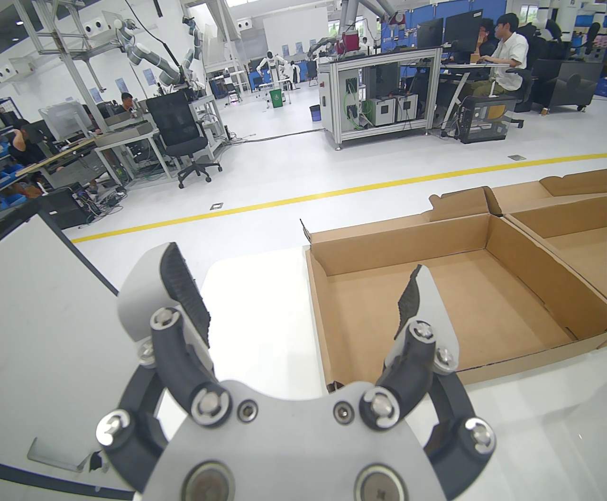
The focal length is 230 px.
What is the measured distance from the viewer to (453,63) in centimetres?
256.9

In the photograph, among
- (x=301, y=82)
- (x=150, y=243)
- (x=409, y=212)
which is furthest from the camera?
(x=301, y=82)

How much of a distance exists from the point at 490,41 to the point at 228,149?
391.2 cm

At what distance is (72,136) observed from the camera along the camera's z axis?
3070 mm

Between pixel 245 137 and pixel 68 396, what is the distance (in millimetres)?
4606

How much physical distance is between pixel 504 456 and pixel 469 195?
39.9 centimetres

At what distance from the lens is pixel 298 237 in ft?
5.700

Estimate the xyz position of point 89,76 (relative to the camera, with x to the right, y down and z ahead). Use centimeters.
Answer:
(-344.3, -297.1, 341.4)

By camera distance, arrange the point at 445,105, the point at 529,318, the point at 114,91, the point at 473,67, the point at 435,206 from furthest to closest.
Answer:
the point at 114,91
the point at 445,105
the point at 473,67
the point at 435,206
the point at 529,318

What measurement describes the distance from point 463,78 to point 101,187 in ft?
17.163

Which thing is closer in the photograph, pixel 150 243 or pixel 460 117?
pixel 150 243

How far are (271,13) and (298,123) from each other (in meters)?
2.837

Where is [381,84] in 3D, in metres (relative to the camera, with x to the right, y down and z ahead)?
(1.168, -2.323, 2.991)

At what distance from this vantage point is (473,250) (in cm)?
39.1

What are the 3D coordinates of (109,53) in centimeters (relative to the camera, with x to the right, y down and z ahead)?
(-311.1, -334.3, 340.9)

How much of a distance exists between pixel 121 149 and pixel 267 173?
8.107 ft

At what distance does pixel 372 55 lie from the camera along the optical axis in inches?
96.99

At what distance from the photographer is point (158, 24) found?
336.4cm

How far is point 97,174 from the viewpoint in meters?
3.218

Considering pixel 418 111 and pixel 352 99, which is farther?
pixel 418 111

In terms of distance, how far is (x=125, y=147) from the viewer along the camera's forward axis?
3391 mm

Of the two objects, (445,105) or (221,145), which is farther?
(221,145)

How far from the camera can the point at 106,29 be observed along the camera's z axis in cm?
309.6
